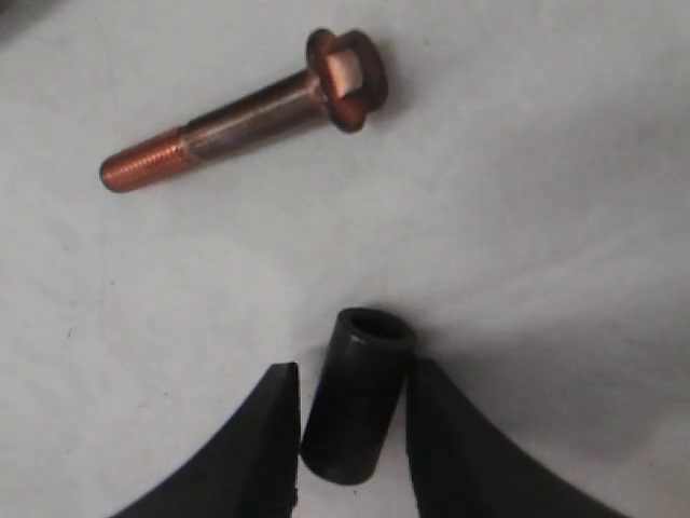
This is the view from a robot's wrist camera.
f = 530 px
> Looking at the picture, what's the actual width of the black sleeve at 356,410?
1.7 cm
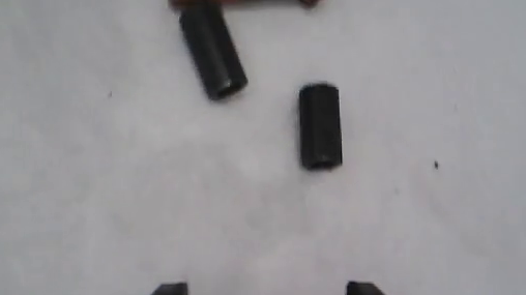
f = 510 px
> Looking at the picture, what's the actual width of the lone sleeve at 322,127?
1.8 cm
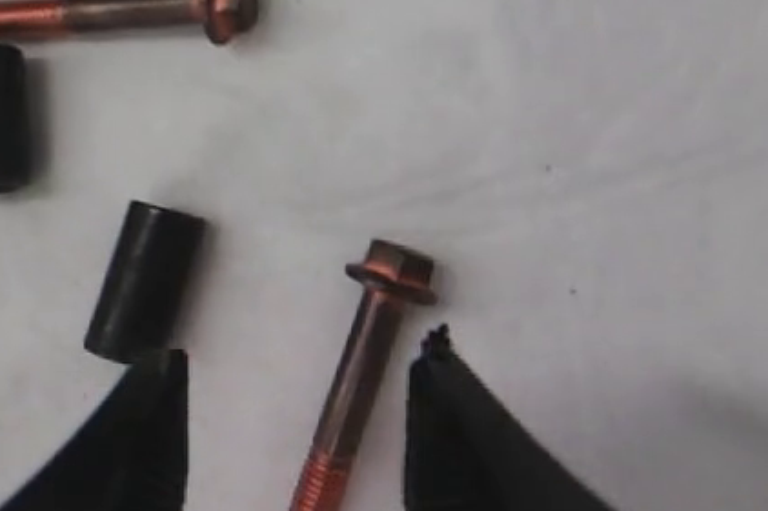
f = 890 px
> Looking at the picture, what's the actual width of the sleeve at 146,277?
1.8 cm
